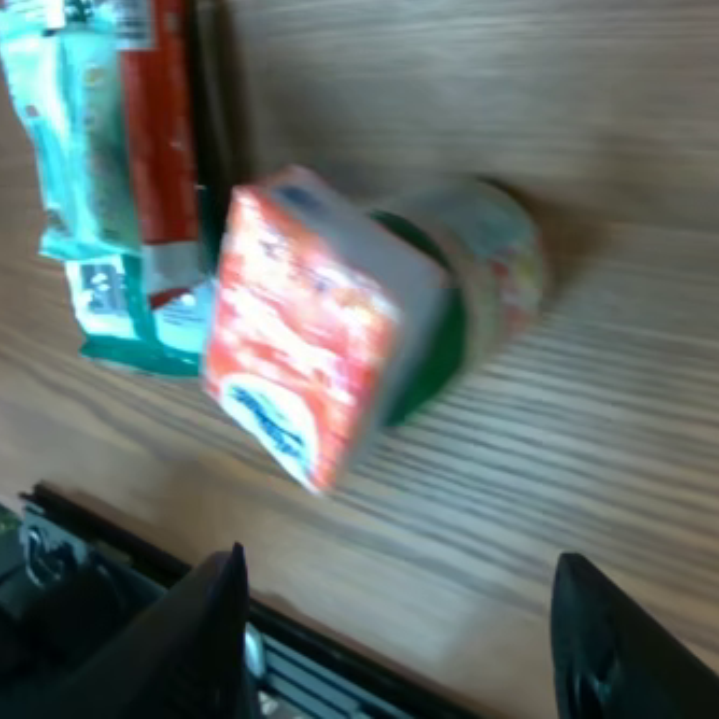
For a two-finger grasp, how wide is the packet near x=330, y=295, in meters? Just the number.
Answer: 0.057
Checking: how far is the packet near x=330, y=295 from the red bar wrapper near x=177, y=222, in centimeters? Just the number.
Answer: 18.2
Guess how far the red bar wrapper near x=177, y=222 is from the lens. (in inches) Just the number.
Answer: 12.5
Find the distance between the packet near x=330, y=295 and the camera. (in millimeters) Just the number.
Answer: 162
